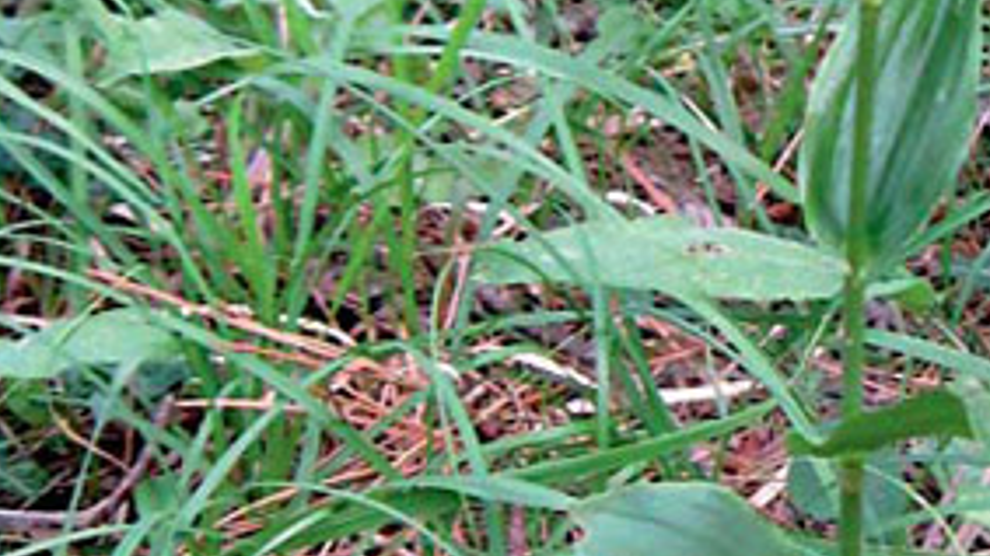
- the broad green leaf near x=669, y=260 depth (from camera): 0.630 metres
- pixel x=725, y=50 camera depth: 0.880 metres
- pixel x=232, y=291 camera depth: 0.797 metres
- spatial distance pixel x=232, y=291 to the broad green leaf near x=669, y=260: 0.208 metres
